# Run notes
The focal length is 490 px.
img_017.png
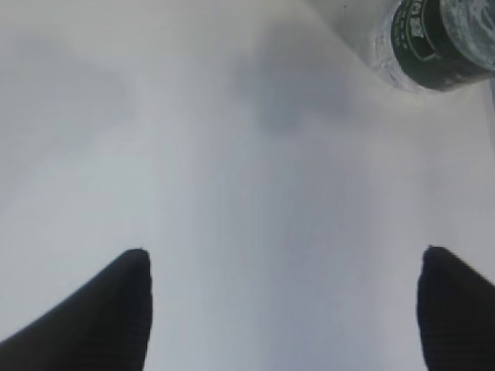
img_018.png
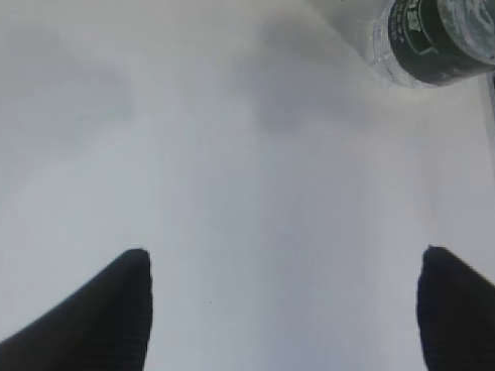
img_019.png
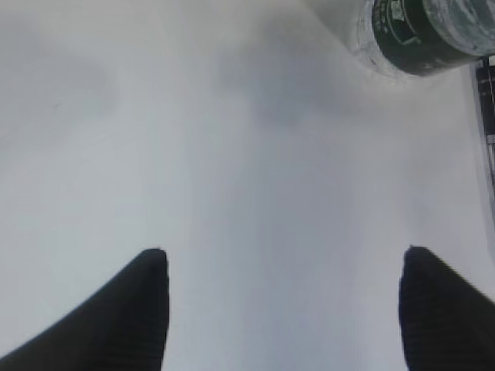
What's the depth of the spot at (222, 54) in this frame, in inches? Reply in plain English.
Seen from the camera, the spot at (222, 54) lies at a depth of 10.8 in.

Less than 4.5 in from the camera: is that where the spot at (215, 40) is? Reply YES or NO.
NO

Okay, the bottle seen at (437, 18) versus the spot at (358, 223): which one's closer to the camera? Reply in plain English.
Measured from the camera, the closer of the bottle seen at (437, 18) and the spot at (358, 223) is the bottle seen at (437, 18).

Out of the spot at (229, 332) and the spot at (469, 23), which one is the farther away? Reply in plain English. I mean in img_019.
Of the spot at (229, 332) and the spot at (469, 23), the more remote from the camera is the spot at (229, 332).

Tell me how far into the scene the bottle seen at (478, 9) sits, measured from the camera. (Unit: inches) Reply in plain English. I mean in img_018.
The distance between the lens and the bottle seen at (478, 9) is 7.2 in.

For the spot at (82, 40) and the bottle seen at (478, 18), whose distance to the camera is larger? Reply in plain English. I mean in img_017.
Of the spot at (82, 40) and the bottle seen at (478, 18), the more remote from the camera is the spot at (82, 40).

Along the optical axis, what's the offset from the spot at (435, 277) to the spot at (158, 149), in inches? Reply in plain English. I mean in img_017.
The additional distance from the camera to the spot at (158, 149), beyond the spot at (435, 277), is 6.6 in.

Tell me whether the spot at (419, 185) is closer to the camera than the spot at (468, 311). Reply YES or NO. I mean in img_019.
NO

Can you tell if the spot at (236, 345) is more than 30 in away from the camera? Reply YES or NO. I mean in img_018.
NO

